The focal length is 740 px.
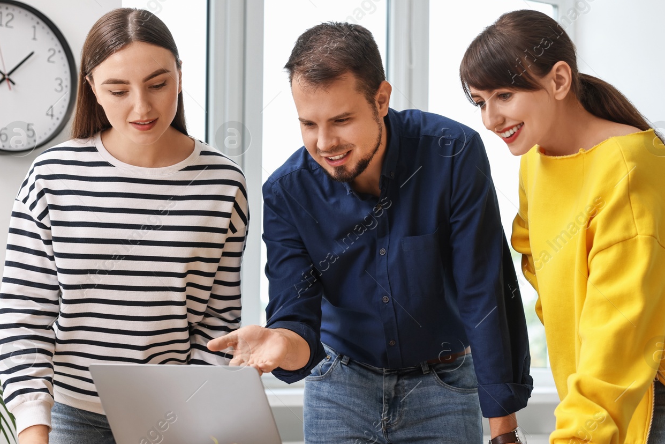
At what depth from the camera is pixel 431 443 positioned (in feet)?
5.09

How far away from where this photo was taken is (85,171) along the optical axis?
1544mm

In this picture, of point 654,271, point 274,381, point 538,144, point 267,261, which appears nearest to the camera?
point 654,271

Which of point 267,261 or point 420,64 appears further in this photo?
point 420,64

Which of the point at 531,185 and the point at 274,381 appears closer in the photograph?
the point at 531,185

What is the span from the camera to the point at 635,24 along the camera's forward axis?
3341 millimetres

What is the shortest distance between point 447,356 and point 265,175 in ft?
5.02

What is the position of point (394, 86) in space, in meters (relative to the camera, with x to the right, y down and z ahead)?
(0.27, -0.59, 3.25)

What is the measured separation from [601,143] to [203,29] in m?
2.00

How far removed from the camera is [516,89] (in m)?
1.30

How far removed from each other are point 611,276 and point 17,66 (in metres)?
1.97

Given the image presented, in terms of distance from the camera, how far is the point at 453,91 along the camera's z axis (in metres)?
3.40

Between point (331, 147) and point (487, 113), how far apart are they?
0.31 metres

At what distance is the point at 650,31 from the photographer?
128 inches

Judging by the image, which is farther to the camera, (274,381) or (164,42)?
(274,381)

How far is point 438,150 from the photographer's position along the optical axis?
1.64 m

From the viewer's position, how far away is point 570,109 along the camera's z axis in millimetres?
1352

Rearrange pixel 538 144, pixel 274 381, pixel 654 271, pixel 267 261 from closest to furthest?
pixel 654 271
pixel 538 144
pixel 267 261
pixel 274 381

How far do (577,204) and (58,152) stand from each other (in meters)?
1.05

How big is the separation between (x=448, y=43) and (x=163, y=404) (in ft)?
8.75

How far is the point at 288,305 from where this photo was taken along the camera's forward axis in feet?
5.09

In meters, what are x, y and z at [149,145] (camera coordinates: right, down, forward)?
(-0.39, -0.16, 1.58)

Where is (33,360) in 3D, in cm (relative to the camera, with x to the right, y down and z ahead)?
(-57, 27, 142)
